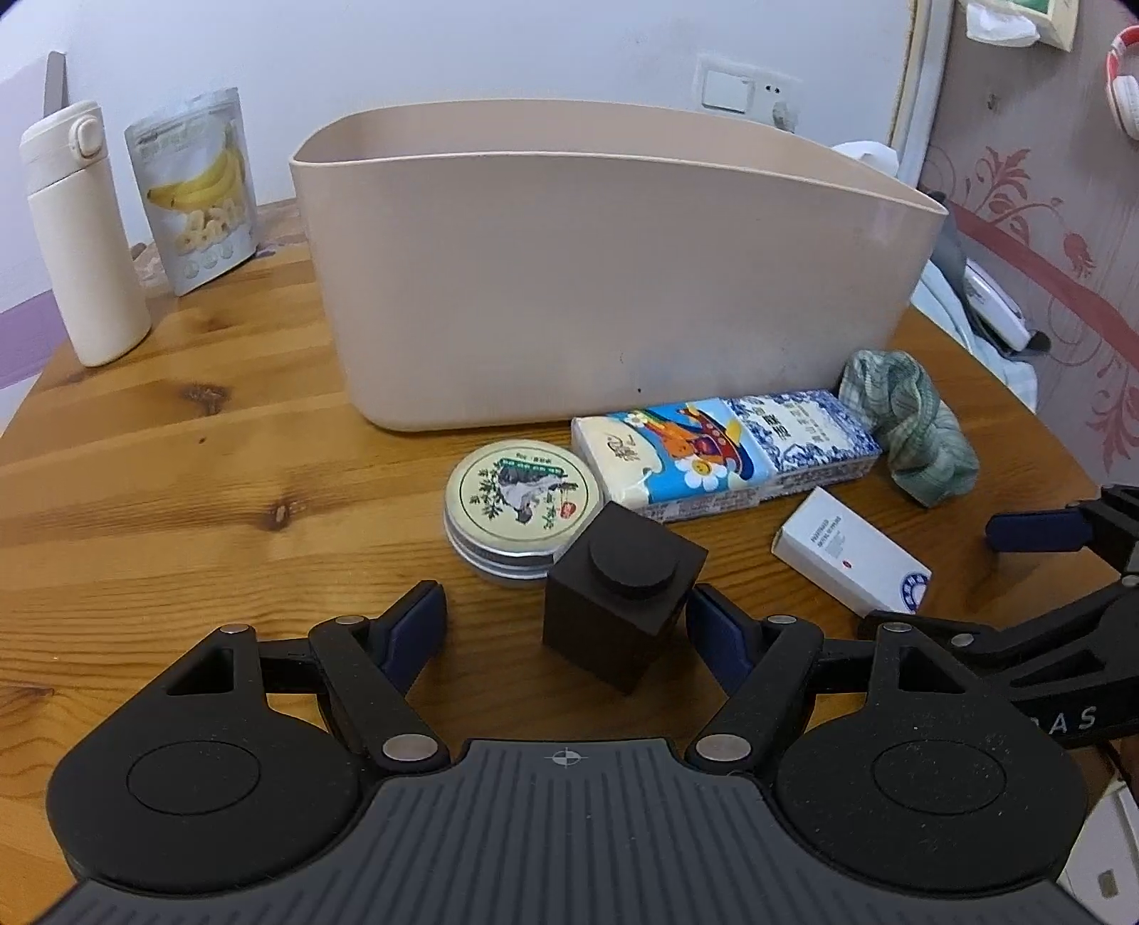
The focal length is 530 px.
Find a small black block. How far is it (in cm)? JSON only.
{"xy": [618, 589], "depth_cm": 12.2}
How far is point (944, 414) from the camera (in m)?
0.224
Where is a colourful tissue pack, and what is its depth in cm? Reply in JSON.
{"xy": [682, 460], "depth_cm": 18.9}
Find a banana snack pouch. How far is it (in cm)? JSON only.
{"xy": [187, 152], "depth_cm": 27.3}
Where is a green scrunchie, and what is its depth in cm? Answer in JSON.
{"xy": [888, 390], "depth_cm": 20.4}
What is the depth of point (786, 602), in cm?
17.3
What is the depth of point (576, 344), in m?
0.190
